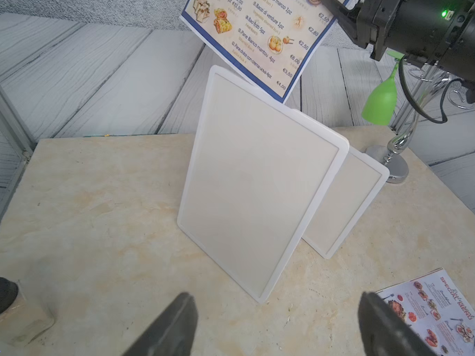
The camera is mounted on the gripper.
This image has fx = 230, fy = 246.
[request] fingers to the black lid near [0, 296] how far
[reply] Looks like 336 millimeters.
